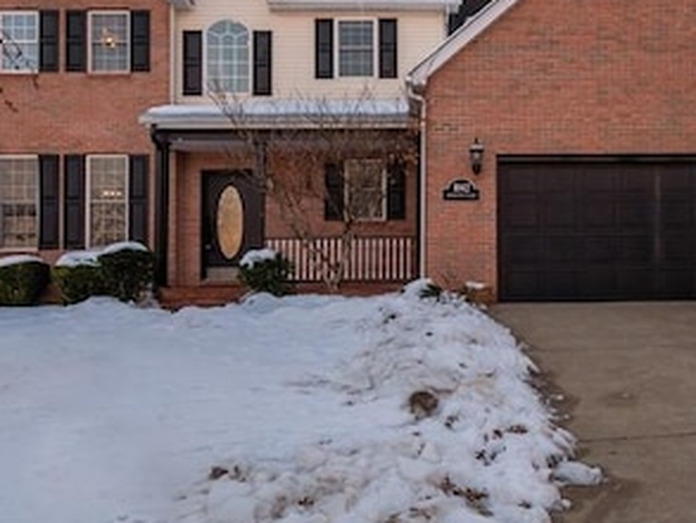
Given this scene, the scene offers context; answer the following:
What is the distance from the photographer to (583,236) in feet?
40.3

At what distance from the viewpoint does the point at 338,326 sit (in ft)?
32.8

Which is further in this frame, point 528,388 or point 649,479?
point 528,388

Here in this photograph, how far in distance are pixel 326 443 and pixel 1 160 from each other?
1422 centimetres

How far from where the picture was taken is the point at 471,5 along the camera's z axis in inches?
761

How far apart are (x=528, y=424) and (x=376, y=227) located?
34.3 ft

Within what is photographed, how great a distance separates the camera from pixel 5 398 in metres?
7.00

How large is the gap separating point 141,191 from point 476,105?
7658 millimetres

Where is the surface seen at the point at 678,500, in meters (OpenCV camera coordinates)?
(1.95, 1.41, 4.40)

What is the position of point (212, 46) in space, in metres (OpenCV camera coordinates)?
(-2.84, -4.65, 17.07)

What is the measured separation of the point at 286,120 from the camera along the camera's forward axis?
47.4 ft

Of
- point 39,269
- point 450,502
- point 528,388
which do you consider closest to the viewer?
point 450,502

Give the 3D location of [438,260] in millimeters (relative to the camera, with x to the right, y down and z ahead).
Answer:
(1505, -29, 12619)

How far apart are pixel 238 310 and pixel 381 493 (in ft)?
26.3

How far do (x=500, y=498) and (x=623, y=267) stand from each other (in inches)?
339

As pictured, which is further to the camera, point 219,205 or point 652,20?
point 219,205

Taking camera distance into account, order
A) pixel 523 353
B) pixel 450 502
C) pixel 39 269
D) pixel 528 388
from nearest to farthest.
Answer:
pixel 450 502 → pixel 528 388 → pixel 523 353 → pixel 39 269

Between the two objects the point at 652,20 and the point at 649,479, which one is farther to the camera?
the point at 652,20

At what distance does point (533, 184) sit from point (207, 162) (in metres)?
7.62

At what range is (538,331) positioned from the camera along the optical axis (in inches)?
389

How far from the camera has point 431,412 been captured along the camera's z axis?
5.89 m

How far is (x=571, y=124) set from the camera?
12106 mm

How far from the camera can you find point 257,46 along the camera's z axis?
1698 centimetres
